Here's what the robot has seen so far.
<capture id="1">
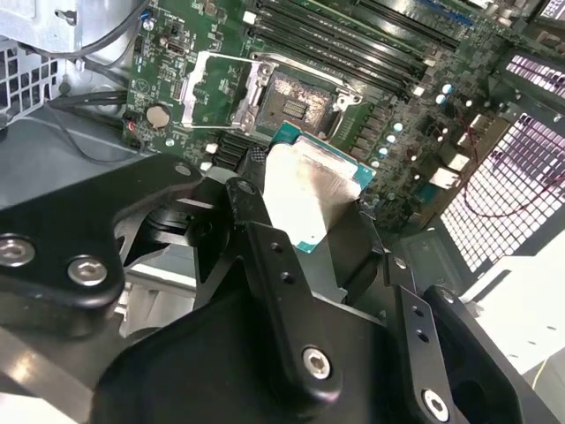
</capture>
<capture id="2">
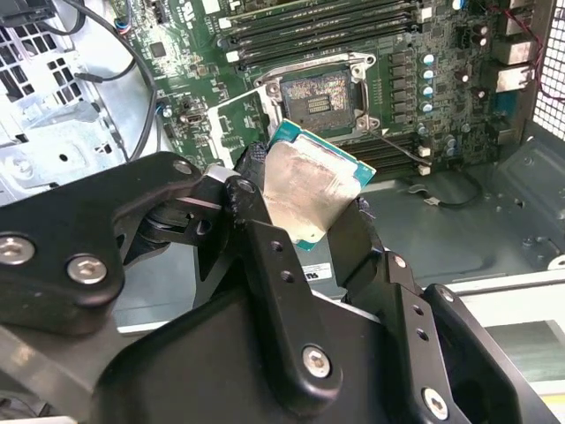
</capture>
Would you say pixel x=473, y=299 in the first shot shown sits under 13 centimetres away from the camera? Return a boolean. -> false
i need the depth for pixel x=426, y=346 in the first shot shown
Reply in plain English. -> Pixel x=426, y=346 in the first shot shown lies at roughly 7.8 centimetres from the camera.
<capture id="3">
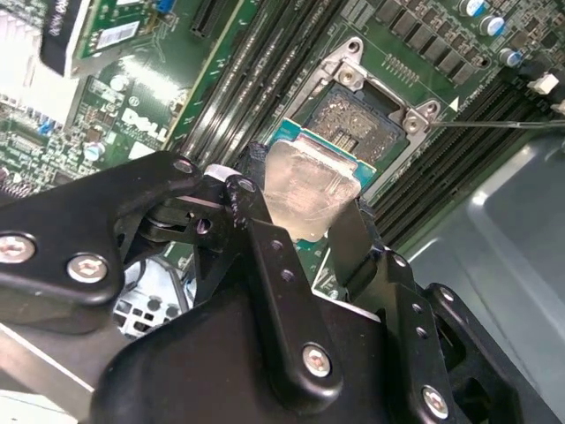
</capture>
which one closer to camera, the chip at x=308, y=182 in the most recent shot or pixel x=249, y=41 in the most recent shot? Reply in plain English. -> Of the chip at x=308, y=182 in the most recent shot and pixel x=249, y=41 in the most recent shot, the camera is closer to the chip at x=308, y=182 in the most recent shot.
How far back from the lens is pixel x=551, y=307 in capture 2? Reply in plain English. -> The depth at pixel x=551, y=307 in capture 2 is 23.3 centimetres.
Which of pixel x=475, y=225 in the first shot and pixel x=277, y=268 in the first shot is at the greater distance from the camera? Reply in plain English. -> Of the pair pixel x=475, y=225 in the first shot and pixel x=277, y=268 in the first shot, the one farther out is pixel x=475, y=225 in the first shot.
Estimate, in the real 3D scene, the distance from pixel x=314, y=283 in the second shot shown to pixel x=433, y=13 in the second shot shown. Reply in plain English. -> The actual distance between pixel x=314, y=283 in the second shot shown and pixel x=433, y=13 in the second shot shown is close to 22.5 centimetres.
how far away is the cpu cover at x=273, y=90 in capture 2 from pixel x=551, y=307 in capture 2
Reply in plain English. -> The distance from pixel x=551, y=307 in capture 2 to the cpu cover at x=273, y=90 in capture 2 is 25.9 centimetres.
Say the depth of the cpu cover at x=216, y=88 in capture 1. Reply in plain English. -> The depth at the cpu cover at x=216, y=88 in capture 1 is 30.5 centimetres.
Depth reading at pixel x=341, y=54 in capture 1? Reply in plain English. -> The estimated depth of pixel x=341, y=54 in capture 1 from the camera is 28.4 centimetres.
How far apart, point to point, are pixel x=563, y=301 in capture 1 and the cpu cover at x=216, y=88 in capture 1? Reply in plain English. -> Measured in 3D, the distance from pixel x=563, y=301 in capture 1 to the cpu cover at x=216, y=88 in capture 1 is 51.2 centimetres.
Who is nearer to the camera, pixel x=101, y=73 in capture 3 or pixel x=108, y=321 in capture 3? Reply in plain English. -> Comparing pixel x=101, y=73 in capture 3 and pixel x=108, y=321 in capture 3, the smaller distance from the camera belongs to pixel x=108, y=321 in capture 3.
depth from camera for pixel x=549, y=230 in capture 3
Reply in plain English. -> In camera coordinates, pixel x=549, y=230 in capture 3 has a depth of 17.4 centimetres.
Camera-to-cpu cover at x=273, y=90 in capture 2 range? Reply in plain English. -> The depth at the cpu cover at x=273, y=90 in capture 2 is 29.6 centimetres.
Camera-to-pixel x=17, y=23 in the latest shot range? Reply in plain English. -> Along the camera's viewing axis, pixel x=17, y=23 in the latest shot is 16.5 centimetres out.
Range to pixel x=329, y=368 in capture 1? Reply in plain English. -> The estimated depth of pixel x=329, y=368 in capture 1 from the camera is 6.1 centimetres.
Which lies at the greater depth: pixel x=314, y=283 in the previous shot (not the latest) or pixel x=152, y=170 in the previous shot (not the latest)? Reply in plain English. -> Ranking pixel x=314, y=283 in the previous shot (not the latest) and pixel x=152, y=170 in the previous shot (not the latest) by depth, the farther comes out as pixel x=314, y=283 in the previous shot (not the latest).
